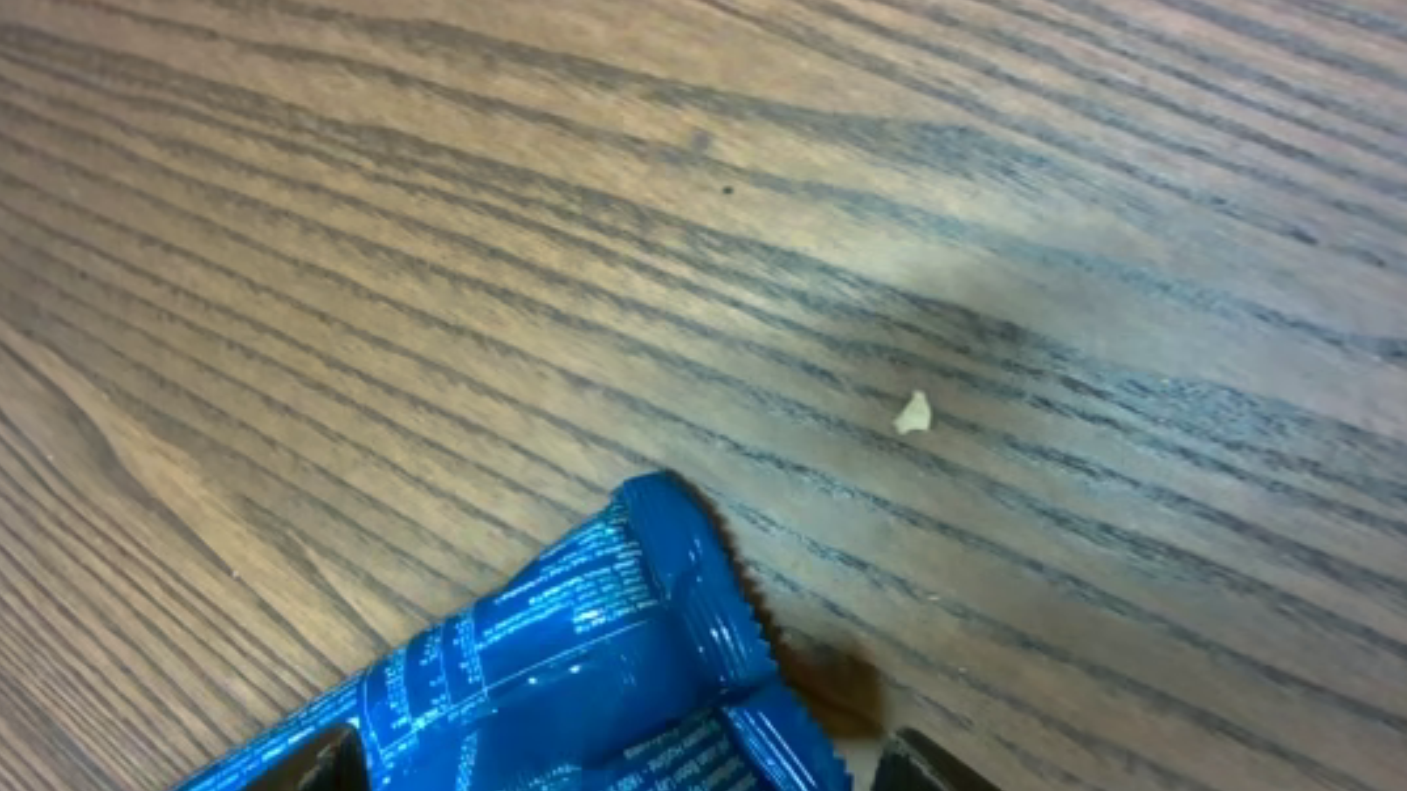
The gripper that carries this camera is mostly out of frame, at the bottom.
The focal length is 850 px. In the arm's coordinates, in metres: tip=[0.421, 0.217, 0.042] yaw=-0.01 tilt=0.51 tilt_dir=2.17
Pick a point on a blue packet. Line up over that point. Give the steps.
Blue packet: at (609, 653)
Where the gripper would land: (674, 705)
Offset right in the image ≈ -0.010 m
Offset up in the image ≈ 0.007 m
Image right, in the arm's axes = (cos(yaw), sin(yaw)) = (cos(-0.01), sin(-0.01)) = (1.000, -0.010)
Image up, in the arm's axes = (-sin(yaw), cos(yaw)) = (0.010, 1.000)
Move = offset right × image right + offset up × image up = -0.010 × (1.000, -0.010) + 0.007 × (0.010, 1.000) = (-0.010, 0.007) m
Goal = tip + move = (0.421, 0.217) + (-0.010, 0.007) = (0.411, 0.224) m
Distance to move = √((-0.010)² + 0.007²) = 0.012 m
Already lined up (within 0.02 m)? 0.012 < 0.02, so yes
